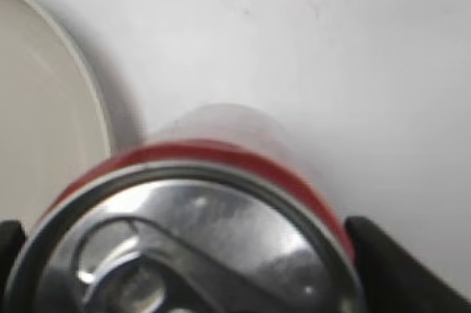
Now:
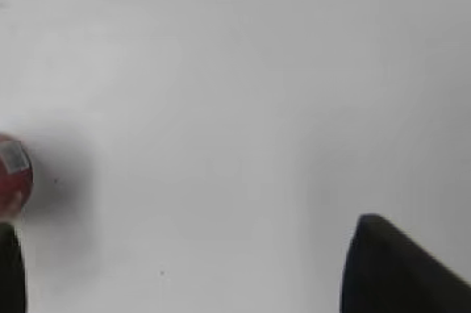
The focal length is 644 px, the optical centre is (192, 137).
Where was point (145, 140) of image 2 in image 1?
out of view
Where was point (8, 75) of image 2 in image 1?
[297, 72]
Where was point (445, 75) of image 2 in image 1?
out of view
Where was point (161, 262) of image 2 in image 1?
out of view
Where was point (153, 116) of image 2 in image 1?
out of view
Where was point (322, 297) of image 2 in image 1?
out of view
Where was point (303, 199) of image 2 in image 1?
out of view
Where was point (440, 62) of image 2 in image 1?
out of view
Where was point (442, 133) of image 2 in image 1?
out of view
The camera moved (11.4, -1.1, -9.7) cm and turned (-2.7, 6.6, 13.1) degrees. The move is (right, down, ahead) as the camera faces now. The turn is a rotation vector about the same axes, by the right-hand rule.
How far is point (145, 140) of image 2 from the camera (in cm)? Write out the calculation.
In image 1: out of view, so can't triangulate
Estimated depth ≈ 38.1 cm
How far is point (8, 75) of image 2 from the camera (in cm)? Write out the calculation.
In image 1: (297, 72)
Lens distortion: small
Corrected for the turn = (297, 72) rotated by (2.7, -6.6, -13.1) degrees = (202, 29)
Shift in x = 202 - 8 = 194 px
Pixels from centre = 202 - 192 = 10 px
Depth = (focal length · move right - pixels from centre · move ahead) / shift = (644 · 11.4 - 10 · (-9.7)) / 194 = (7341.6 - (-97)) / 194 = 7438.6 / 194 = 38.3 cm
